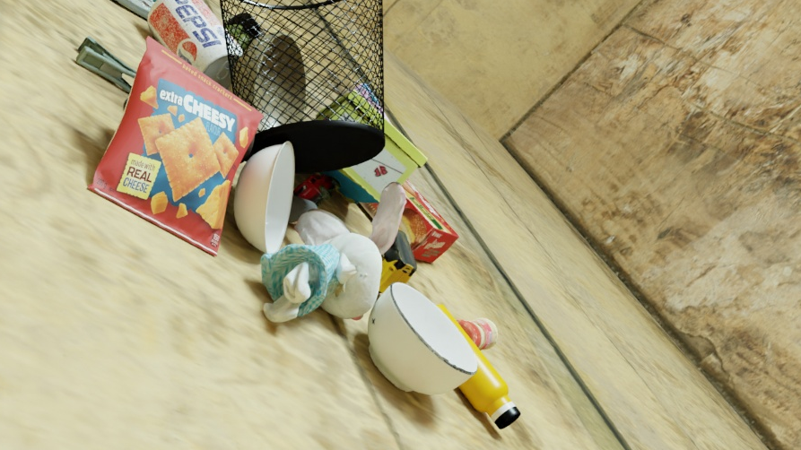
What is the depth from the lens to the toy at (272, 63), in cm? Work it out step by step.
Edges: (249, 13), (249, 89)
Physical size across the line of sight ≈ 11.3 cm
Size in pixels = 89 - 13 = 76 px
Focal length ≈ 820 px
Distance = focal length * physical size / size in pixels = 820 * 11.3 / 76 = 121.9 cm
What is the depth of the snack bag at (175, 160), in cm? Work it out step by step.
Edges: (208, 77), (151, 222)
Physical size across the line of sight ≈ 13.3 cm
Size in pixels = sqrt((208 - 151)^2 + (222 - 77)^2) = 156 px
Distance = focal length * physical size / size in pixels = 820 * 13.3 / 156 = 69.9 cm
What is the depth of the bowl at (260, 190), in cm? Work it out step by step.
Edges: (276, 144), (263, 252)
Physical size across the line of sight ≈ 10.2 cm
Size in pixels = sqrt((276 - 263)^2 + (252 - 144)^2) = 109 px
Distance = focal length * physical size / size in pixels = 820 * 10.2 / 109 = 76.7 cm
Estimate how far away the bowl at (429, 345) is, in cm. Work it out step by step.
Edges: (378, 296), (458, 387)
Physical size across the line of sight ≈ 11.5 cm
Size in pixels = sqrt((458 - 378)^2 + (387 - 296)^2) = 121 px
Distance = focal length * physical size / size in pixels = 820 * 11.5 / 121 = 77.9 cm
